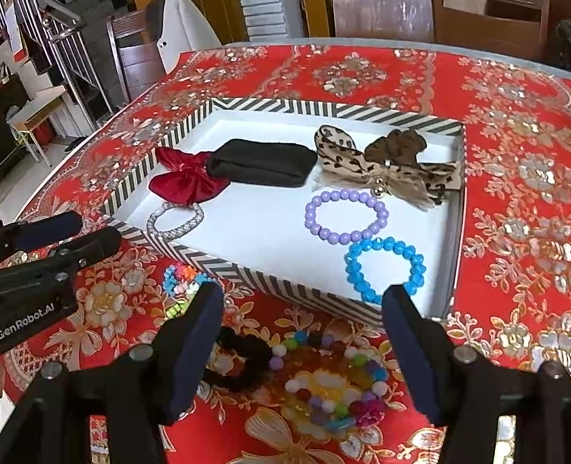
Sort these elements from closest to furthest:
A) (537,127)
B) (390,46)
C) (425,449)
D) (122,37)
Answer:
(425,449) < (537,127) < (390,46) < (122,37)

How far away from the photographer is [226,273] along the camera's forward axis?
0.804 feet

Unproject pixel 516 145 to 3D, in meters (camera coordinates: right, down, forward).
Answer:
(0.273, -0.098, 0.302)

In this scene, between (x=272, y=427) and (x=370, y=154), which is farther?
(x=370, y=154)

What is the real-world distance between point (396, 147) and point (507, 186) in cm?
12.4

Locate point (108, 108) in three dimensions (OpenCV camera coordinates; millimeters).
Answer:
(-1378, -917, 2099)

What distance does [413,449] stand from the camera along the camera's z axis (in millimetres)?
154

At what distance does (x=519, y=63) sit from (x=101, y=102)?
2571 mm

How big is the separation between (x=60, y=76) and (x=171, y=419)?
2934 mm

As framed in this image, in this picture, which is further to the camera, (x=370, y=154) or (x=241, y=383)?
(x=370, y=154)

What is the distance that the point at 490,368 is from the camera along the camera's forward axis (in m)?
0.067

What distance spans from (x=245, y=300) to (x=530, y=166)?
0.325 metres

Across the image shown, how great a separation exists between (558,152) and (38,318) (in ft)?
1.606

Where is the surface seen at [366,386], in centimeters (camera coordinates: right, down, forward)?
(5.0, 10.0, 18.7)

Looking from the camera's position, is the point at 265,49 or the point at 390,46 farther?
the point at 265,49

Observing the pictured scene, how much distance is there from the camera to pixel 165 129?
464 millimetres

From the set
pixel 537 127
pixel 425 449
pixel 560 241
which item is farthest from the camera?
pixel 537 127

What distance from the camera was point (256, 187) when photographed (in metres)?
0.328

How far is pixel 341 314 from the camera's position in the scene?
0.214m

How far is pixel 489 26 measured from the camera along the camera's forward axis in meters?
0.653

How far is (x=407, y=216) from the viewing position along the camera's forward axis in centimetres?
26.8

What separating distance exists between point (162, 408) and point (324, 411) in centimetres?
13.8

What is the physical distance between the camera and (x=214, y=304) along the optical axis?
0.111m
